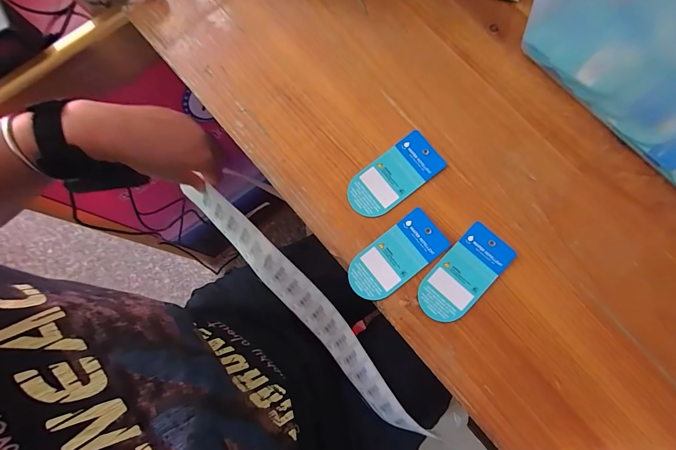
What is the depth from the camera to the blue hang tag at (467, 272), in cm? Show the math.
Edges: (499, 237), (427, 316)
Real size across the view ≈ 9.5 cm
Size in pixels = sqrt((499 - 427)^2 + (316 - 237)^2) = 107 px
Focal length ≈ 330 px
Depth = focal length * real size / size in pixels = 330 * 9.5 / 107 = 29.3 cm
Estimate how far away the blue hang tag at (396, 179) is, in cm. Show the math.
Edges: (352, 208), (432, 146)
Real size across the view ≈ 9.5 cm
Size in pixels = sqrt((432 - 352)^2 + (208 - 146)^2) = 101 px
Depth = focal length * real size / size in pixels = 330 * 9.5 / 101 = 31.0 cm
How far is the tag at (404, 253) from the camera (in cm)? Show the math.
Edges: (353, 290), (436, 225)
Real size across the view ≈ 9.6 cm
Size in pixels = sqrt((436 - 353)^2 + (290 - 225)^2) = 105 px
Depth = focal length * real size / size in pixels = 330 * 9.6 / 105 = 30.2 cm
